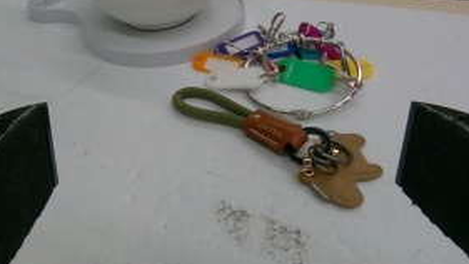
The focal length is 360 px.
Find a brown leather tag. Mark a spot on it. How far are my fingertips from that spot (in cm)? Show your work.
Where the fingertips would meet: pixel (215, 122), depth ~ 11.2 cm
Brown leather tag: pixel (276, 131), depth ~ 22.9 cm
Forward = object depth - fingertip depth = 22.9 - 11.2 = 11.7 cm
Right of the fingertips ~ 4.7 cm
Down from the fingertips ~ 1.2 cm
Straight-line distance = sqrt(forward**2 + right**2 + down**2) = sqrt(11.7**2 + 4.7**2 + 1.2**2) = 12.7 cm
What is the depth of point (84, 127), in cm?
26.6
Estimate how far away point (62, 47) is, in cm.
36.4
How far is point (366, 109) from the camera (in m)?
0.256
